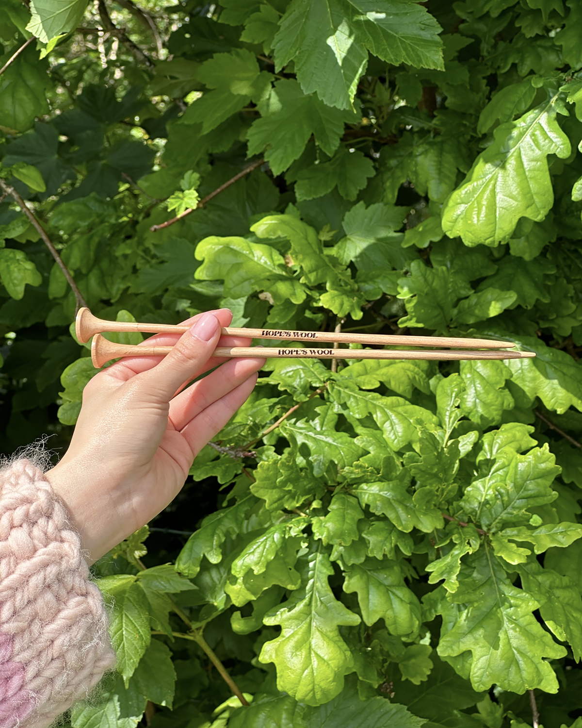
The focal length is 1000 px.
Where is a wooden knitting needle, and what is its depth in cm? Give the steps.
Location: (116, 352)
Edges: (91, 352), (535, 355)
Apparent size = √((535 − 91)² + (355 − 352)²) = 444 px
Real size ≈ 24.5 cm
Distance = focal length × real size ÷ apparent size = 1000 × 24.5 ÷ 444 = 55.2 cm
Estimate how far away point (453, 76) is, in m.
0.623
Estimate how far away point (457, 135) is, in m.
0.644
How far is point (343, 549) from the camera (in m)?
0.547
